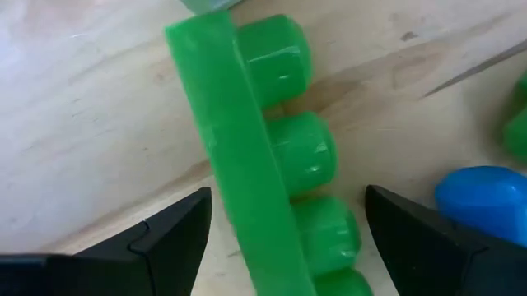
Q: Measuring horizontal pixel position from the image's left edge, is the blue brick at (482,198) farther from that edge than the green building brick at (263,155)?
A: yes
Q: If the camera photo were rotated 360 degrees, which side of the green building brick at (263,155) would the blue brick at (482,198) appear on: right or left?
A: right
